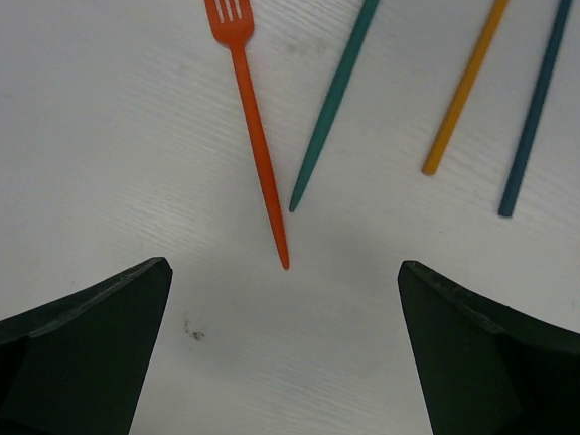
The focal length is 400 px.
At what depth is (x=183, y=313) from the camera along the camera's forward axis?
0.825 ft

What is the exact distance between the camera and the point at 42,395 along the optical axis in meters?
0.077

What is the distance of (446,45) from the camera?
209mm

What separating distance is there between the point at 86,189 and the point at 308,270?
0.139 m

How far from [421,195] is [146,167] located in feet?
0.526

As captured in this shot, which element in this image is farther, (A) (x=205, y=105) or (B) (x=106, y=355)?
(A) (x=205, y=105)

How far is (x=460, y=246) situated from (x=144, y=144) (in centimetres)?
19.7

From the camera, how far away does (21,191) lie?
0.229 meters

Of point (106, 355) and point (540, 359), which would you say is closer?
point (540, 359)

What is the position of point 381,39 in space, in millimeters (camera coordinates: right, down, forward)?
(48, -94, 208)

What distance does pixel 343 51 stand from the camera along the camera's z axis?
0.685ft

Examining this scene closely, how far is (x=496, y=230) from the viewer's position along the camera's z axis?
0.238 m

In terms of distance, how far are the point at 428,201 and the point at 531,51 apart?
0.097m

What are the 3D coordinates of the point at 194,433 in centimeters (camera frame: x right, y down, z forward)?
(-6.8, 15.4, 27.8)

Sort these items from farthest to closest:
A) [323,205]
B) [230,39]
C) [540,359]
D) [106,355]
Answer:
[323,205] → [230,39] → [106,355] → [540,359]

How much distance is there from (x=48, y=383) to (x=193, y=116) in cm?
16.5

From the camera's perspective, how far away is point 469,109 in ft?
0.716

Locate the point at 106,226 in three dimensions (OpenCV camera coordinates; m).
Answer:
(-0.109, 0.005, 0.235)

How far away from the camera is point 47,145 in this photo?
22.2cm

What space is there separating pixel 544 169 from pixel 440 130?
69 mm

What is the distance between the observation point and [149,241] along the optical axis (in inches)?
9.35

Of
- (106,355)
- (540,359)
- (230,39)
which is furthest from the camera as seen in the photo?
(230,39)

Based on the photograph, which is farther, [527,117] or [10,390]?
[527,117]
